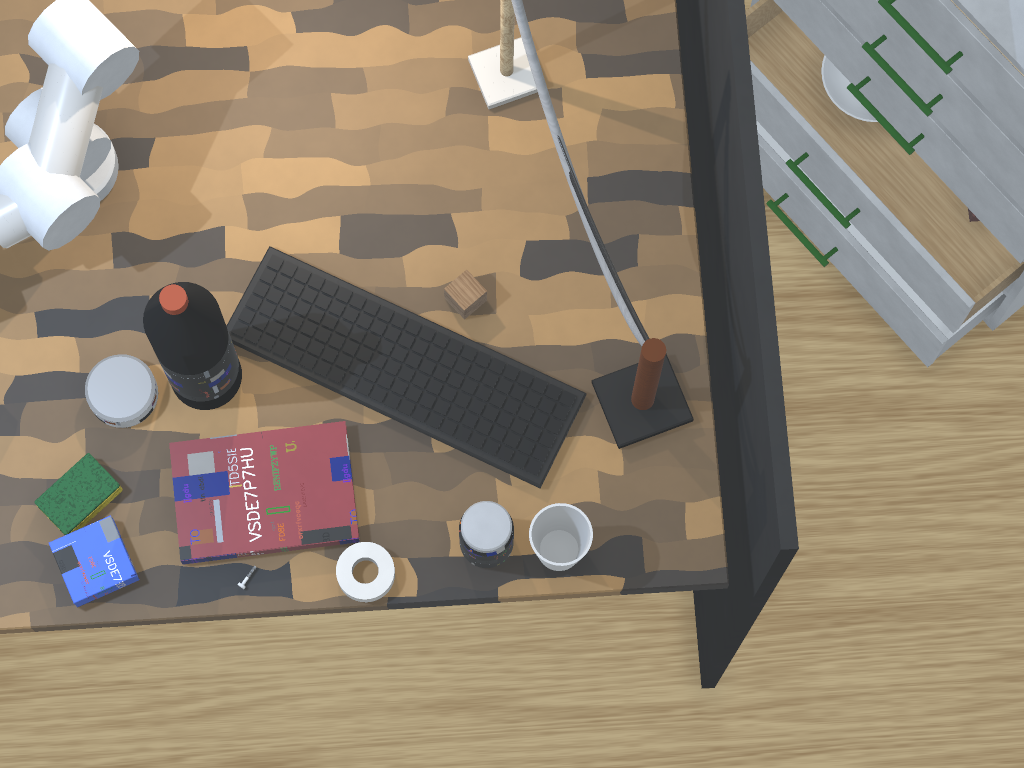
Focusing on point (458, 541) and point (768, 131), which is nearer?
point (458, 541)

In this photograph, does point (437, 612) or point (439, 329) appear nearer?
point (439, 329)

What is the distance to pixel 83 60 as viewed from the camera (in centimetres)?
268.6

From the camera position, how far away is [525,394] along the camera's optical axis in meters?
2.875

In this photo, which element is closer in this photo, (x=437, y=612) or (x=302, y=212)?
(x=302, y=212)

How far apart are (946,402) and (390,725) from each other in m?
1.004

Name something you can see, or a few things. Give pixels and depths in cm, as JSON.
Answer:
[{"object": "cup", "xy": [560, 536], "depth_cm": 283.8}, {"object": "block", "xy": [465, 294], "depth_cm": 288.5}]

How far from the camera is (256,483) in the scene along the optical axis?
2.835 m

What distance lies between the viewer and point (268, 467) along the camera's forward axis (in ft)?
9.319

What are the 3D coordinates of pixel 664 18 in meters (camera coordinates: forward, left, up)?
(3.027, -0.195, 0.468)

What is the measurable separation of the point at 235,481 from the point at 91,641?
873 mm

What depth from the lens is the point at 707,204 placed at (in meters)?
3.111

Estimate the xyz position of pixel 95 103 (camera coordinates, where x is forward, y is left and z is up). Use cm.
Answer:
(272.5, 48.0, 32.3)

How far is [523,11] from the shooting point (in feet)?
8.962

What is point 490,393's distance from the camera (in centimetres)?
287.2

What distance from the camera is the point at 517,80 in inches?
117.56

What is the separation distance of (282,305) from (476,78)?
38.6 cm

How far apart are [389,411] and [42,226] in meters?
0.473
